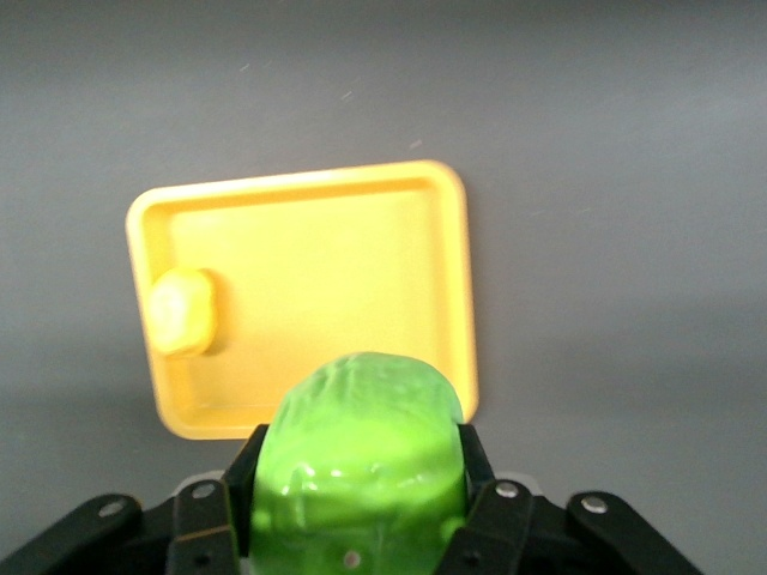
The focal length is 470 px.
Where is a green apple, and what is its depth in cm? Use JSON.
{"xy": [360, 462], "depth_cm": 12.3}
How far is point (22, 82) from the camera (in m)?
0.473
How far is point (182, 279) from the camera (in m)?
0.438
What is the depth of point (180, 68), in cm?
45.4
